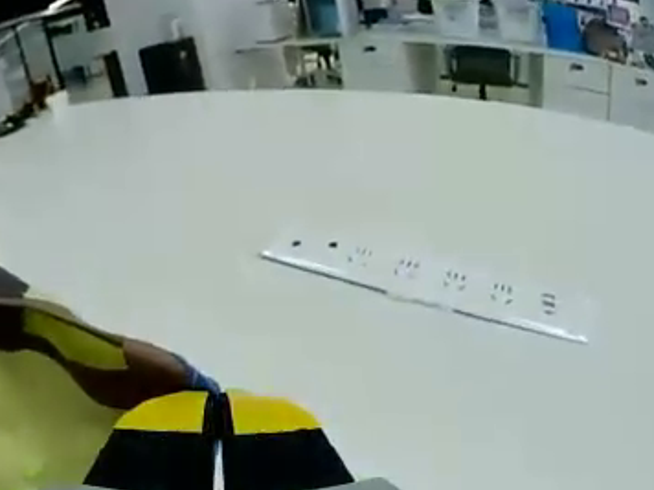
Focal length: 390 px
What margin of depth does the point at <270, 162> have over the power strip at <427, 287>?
22.7 cm
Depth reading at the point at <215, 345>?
26.3 cm
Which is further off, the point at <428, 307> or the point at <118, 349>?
the point at <428, 307>
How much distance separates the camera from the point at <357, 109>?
72.0 cm
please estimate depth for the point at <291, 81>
345.1 cm
